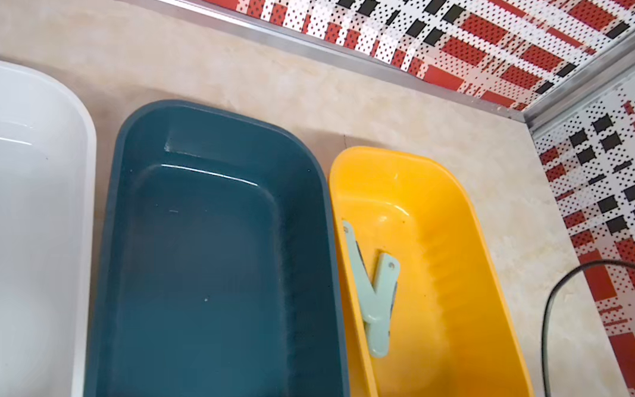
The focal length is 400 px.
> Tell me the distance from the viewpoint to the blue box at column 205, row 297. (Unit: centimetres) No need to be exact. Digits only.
30
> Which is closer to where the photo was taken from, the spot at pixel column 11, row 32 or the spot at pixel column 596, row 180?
spot at pixel column 11, row 32
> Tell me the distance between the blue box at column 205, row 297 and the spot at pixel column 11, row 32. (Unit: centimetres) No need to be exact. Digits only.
27
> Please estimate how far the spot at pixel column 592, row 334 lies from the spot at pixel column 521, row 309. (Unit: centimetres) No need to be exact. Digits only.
12
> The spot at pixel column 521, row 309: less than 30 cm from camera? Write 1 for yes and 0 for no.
0
